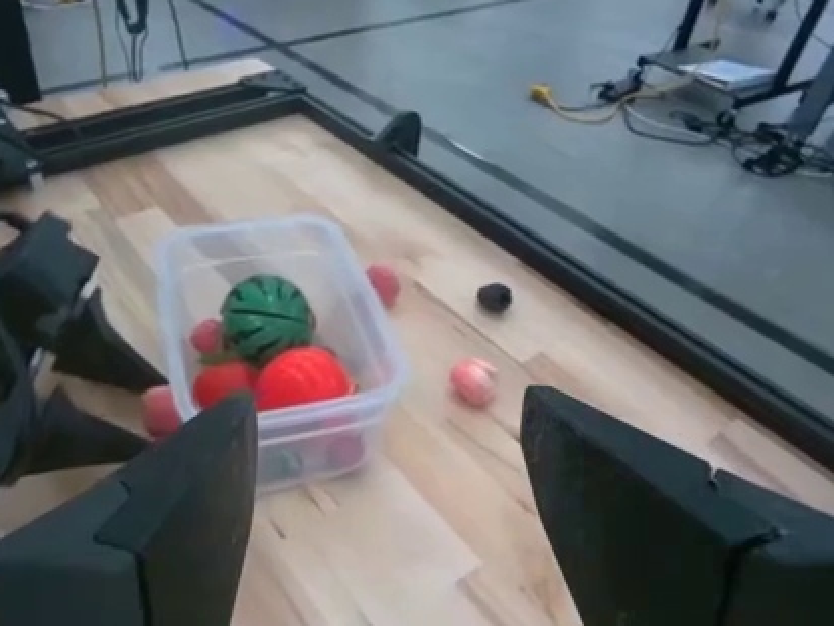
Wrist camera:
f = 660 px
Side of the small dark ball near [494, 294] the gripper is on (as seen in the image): left
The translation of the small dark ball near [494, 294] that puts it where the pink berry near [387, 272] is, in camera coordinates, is 8.3 cm left, 1.7 cm up and 0.3 cm back.
